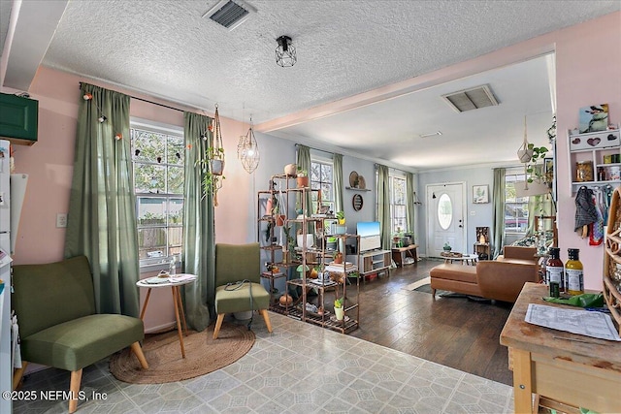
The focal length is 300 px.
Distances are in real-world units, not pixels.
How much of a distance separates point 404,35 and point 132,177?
2677mm

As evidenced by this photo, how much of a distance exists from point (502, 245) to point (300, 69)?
268 inches

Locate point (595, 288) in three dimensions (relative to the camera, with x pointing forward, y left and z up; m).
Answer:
(1.88, -1.78, -0.51)

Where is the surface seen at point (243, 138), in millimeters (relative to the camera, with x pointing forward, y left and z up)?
(3973, 886, 905)

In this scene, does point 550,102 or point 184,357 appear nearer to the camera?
point 184,357

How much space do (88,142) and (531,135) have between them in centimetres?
577

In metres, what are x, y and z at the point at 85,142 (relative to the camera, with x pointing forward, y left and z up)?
(2.65, 1.97, 0.57)

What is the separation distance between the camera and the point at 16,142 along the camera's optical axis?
7.09 ft

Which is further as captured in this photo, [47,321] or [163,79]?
[163,79]

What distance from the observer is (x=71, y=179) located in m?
2.63

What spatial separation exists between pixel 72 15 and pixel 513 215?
8.36 metres

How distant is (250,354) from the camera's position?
2682 millimetres

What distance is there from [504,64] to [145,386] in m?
3.59

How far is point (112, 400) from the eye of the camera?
2.04m

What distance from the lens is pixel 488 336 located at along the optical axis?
302 cm

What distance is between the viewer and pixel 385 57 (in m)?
2.41

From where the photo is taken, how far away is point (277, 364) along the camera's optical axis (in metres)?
2.50

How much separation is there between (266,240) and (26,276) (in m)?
2.49

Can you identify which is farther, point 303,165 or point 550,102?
point 303,165

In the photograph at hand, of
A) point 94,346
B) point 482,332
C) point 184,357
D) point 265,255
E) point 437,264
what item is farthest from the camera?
point 437,264

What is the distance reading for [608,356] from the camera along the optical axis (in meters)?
0.76

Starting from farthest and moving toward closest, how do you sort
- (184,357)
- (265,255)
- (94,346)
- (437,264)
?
(437,264) → (265,255) → (184,357) → (94,346)

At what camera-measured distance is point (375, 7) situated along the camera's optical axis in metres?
1.82
